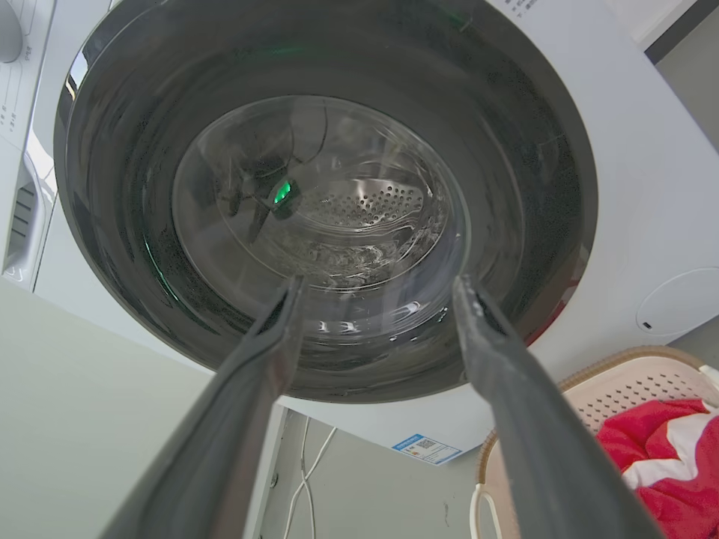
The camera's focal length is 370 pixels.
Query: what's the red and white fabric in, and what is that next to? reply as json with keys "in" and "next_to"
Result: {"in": "pinkish-beige basket", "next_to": "white washing machine"}
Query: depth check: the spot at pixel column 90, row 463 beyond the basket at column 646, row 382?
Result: yep
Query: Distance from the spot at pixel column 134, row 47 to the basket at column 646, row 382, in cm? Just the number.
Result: 58.4
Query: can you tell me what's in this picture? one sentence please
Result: a gripper's two dark fingers reach toward the round, dark glass door of a white front-loading washing machine, with a laundry basket holding red and white fabric off to the lower right.
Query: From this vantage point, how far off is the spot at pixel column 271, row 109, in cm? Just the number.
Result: 30.1
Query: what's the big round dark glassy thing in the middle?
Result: a washing machine door
